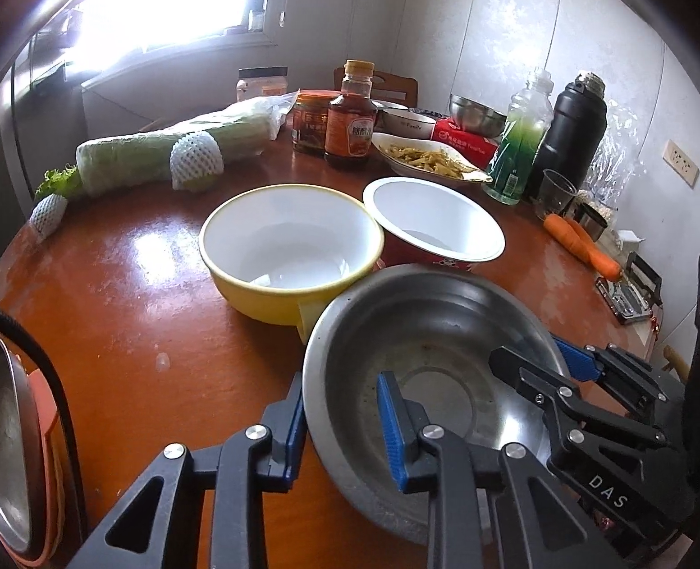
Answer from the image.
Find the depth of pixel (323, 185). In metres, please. Its depth is about 0.307 metres.
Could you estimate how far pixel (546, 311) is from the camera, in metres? Somewhere near 0.215 metres.
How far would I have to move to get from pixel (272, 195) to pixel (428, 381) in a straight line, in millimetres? Estimated: 167 millimetres.
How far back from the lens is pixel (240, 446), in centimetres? 6.7 centimetres from the camera.
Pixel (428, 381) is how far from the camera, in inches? It's 5.9 inches away.
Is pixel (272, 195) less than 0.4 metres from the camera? Yes.
